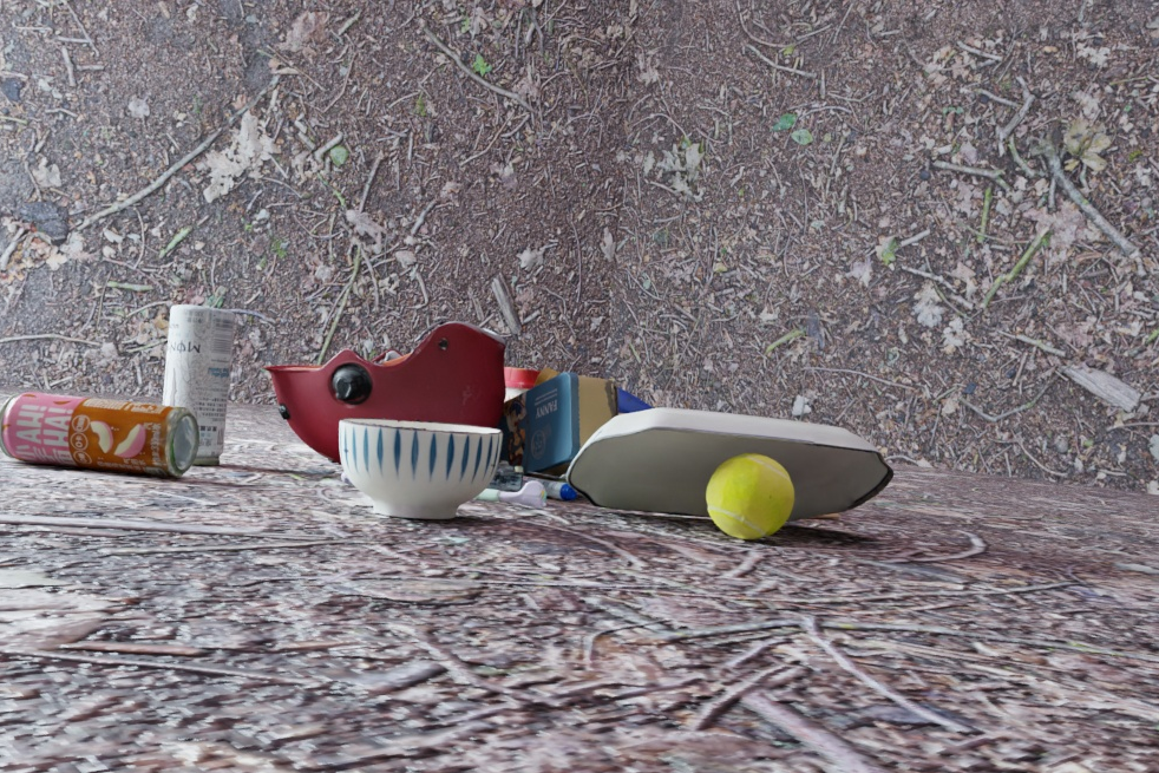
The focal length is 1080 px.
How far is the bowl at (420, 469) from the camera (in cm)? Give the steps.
Endpoints: (338, 449), (499, 460)
Actual size: about 11.6 cm
Size in pixels = sqrt((499 - 338)^2 + (460 - 449)^2) = 161 px
Depth = focal length * actual size / size in pixels = 1080 * 11.6 / 161 = 77.8 cm
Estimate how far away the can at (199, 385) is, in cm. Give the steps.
Endpoints: (211, 307), (195, 463)
Actual size: about 14.8 cm
Size in pixels = sqrt((211 - 195)^2 + (463 - 307)^2) = 157 px
Depth = focal length * actual size / size in pixels = 1080 * 14.8 / 157 = 101.8 cm
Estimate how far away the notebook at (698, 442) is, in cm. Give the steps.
Endpoints: (590, 455), (866, 477)
Actual size: about 27.1 cm
Size in pixels = sqrt((866 - 590)^2 + (477 - 455)^2) = 277 px
Depth = focal length * actual size / size in pixels = 1080 * 27.1 / 277 = 105.7 cm
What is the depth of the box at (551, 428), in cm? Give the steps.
Endpoints: (503, 411), (618, 411)
Actual size: about 11.2 cm
Size in pixels = 618 - 503 = 115 px
Depth = focal length * actual size / size in pixels = 1080 * 11.2 / 115 = 105.2 cm
